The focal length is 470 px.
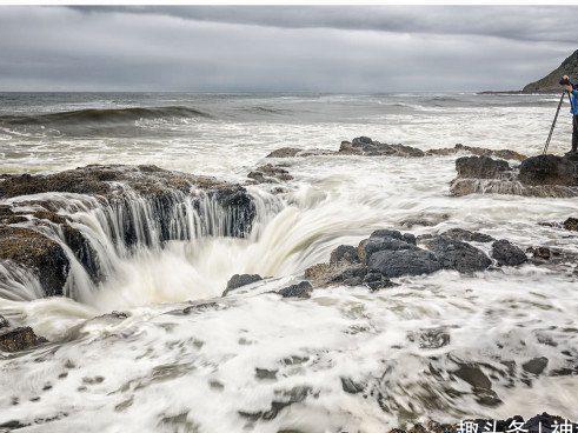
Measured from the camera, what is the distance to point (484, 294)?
341 cm

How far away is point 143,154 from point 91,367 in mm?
11124

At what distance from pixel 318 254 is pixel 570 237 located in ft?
8.37

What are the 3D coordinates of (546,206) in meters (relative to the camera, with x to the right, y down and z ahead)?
(3.26, -0.13, 5.81)

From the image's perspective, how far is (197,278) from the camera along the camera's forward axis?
211 inches

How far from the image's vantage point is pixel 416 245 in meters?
4.38

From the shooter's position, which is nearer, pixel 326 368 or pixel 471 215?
pixel 326 368

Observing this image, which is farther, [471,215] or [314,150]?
[314,150]

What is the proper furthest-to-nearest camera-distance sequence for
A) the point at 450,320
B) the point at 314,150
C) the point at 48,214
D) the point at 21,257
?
the point at 314,150 → the point at 48,214 → the point at 21,257 → the point at 450,320

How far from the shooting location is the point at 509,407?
2280 millimetres

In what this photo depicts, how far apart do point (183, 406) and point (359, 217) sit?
13.8 feet

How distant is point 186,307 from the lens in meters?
3.46

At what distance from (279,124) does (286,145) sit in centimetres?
800

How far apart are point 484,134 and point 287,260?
14237 millimetres

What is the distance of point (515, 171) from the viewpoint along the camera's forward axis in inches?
280

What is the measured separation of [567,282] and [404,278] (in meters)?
1.25

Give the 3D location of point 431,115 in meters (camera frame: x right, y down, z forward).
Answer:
(8.83, -6.24, 28.76)

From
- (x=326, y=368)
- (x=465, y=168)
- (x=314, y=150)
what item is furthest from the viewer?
(x=314, y=150)

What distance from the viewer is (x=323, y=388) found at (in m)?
2.36

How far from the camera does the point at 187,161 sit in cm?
1153

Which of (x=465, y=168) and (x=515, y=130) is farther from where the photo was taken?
(x=515, y=130)

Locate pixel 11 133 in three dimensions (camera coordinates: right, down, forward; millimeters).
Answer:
(-10254, -3072, 17863)

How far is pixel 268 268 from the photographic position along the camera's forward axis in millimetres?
5445
